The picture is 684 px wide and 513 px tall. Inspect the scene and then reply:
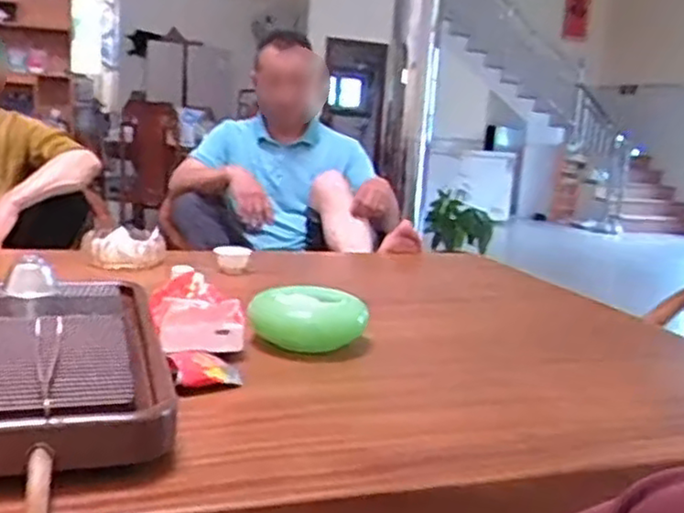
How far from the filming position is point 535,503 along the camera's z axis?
55.4 cm

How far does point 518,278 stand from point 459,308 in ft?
0.80

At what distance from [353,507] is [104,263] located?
76.2 centimetres

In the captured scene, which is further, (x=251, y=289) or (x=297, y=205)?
(x=297, y=205)

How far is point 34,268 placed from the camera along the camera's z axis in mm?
795

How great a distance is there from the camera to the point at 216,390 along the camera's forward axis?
0.68 m

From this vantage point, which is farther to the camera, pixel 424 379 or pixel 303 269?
pixel 303 269

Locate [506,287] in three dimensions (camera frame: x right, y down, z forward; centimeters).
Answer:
(27.7, 5.1, 120.1)

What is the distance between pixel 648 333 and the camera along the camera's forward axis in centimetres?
98.1

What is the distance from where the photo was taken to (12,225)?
1.40 metres

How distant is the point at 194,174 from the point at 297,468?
1354 millimetres

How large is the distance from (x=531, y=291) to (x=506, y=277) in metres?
0.10

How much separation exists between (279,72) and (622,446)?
1.49m

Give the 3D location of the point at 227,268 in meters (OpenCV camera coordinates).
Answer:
(-0.188, 0.020, 1.177)

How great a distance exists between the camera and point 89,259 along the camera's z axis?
1186 millimetres

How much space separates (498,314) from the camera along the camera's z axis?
105.0 centimetres

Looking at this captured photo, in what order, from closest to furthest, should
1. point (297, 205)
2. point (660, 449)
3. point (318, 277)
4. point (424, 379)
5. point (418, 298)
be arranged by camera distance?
point (660, 449), point (424, 379), point (418, 298), point (318, 277), point (297, 205)

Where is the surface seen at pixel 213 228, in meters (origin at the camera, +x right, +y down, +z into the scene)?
(-0.317, -0.069, 1.770)

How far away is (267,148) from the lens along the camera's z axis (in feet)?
6.41

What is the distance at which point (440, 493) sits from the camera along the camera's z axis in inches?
21.15

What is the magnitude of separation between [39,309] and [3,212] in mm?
706

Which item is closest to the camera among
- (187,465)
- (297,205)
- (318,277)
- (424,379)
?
(187,465)
